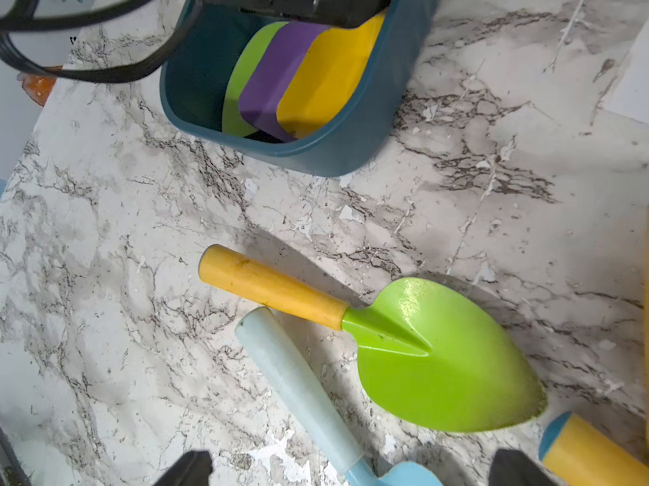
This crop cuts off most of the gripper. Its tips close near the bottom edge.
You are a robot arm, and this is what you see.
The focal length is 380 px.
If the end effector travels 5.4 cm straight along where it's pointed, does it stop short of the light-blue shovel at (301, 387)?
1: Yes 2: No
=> 1
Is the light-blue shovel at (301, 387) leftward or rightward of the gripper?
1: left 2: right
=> 1
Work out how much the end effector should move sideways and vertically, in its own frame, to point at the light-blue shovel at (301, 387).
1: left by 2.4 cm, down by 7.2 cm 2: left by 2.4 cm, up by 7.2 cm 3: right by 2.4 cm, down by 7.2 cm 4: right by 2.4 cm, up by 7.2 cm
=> 1
